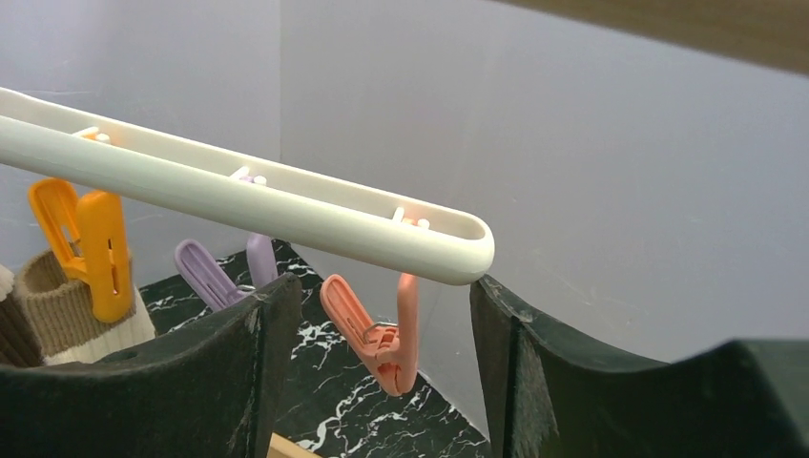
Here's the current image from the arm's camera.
Between the brown-and-beige banded sock located at (74,338) and the image centre, which has the larger pixel x-coordinate, the centre or the object? Format: JSON -> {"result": "the centre"}
If a curtain were drawn across the photo starting from the right edge, would the orange clip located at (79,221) be hidden before the centre is? Format: JSON -> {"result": "no"}
Would an arrow drawn from the gripper pointing away from the orange clip aim to the left or right? Format: JSON -> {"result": "right"}
